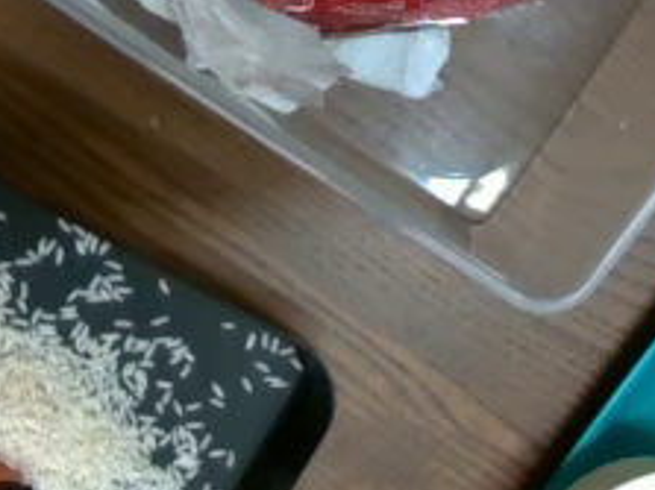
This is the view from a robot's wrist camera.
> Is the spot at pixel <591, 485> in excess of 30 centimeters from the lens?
yes
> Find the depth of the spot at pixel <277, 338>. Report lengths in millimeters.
The spot at pixel <277, 338> appears at a camera distance of 380 millimeters.
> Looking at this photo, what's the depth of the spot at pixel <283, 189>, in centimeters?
In this image, the depth of the spot at pixel <283, 189> is roughly 38 centimeters.
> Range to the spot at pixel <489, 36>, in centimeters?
Seen from the camera, the spot at pixel <489, 36> lies at a depth of 37 centimeters.
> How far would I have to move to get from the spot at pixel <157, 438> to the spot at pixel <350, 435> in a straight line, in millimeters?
Measured point to point, the spot at pixel <157, 438> and the spot at pixel <350, 435> are 74 millimeters apart.
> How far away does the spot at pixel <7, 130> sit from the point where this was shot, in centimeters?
Along the camera's viewing axis, the spot at pixel <7, 130> is 37 centimeters out.
